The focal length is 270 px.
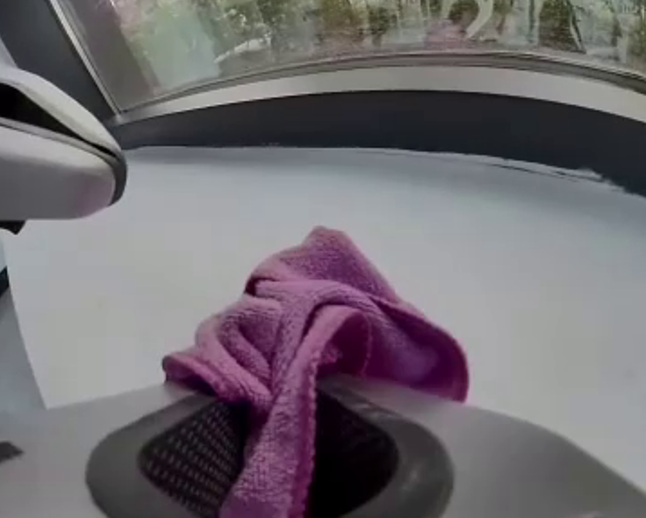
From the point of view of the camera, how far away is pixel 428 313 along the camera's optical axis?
125 mm

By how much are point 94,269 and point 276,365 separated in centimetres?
23.6

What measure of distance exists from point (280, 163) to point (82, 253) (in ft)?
0.78

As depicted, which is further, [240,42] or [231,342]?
[240,42]

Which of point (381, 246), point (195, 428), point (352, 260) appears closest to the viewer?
point (195, 428)

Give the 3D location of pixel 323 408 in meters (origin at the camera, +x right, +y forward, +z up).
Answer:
(0.001, 0.081, -0.047)

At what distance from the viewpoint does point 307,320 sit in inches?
3.72

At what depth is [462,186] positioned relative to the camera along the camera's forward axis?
0.535 ft

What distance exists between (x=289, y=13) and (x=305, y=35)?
3.2 cm

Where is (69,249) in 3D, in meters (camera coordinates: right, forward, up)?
(-0.295, 0.239, 0.003)

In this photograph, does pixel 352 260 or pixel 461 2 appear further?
pixel 461 2

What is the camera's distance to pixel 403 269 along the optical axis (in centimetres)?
14.1

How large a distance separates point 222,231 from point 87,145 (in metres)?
0.12

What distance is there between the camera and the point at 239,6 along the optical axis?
0.24 metres

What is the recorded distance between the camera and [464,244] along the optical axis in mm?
140

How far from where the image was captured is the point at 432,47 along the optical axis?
195 millimetres

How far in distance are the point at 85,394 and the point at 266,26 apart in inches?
15.49

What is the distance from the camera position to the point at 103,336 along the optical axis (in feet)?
0.51

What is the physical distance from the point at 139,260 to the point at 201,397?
17.5cm

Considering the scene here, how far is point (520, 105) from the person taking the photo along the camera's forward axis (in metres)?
0.13

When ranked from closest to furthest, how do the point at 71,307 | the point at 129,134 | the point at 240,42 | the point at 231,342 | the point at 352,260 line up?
the point at 231,342 → the point at 352,260 → the point at 71,307 → the point at 240,42 → the point at 129,134

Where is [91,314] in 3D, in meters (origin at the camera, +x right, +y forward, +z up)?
(-0.183, 0.171, -0.050)
